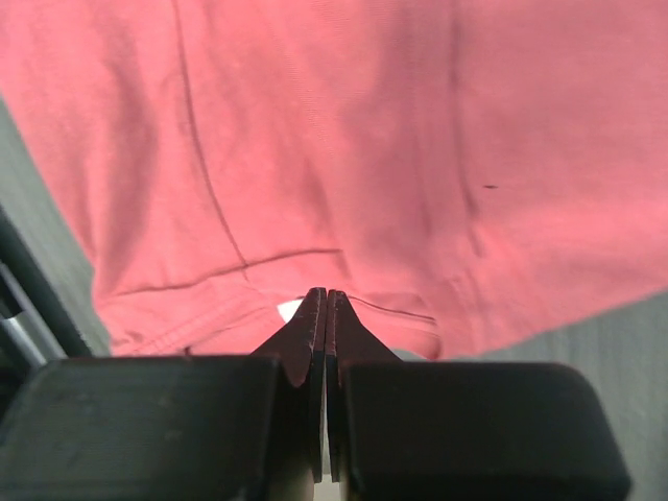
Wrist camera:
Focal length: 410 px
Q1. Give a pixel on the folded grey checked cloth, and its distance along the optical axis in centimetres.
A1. not in the image

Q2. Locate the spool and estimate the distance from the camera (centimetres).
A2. no spool in this image

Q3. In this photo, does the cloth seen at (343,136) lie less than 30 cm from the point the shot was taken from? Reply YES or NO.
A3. YES

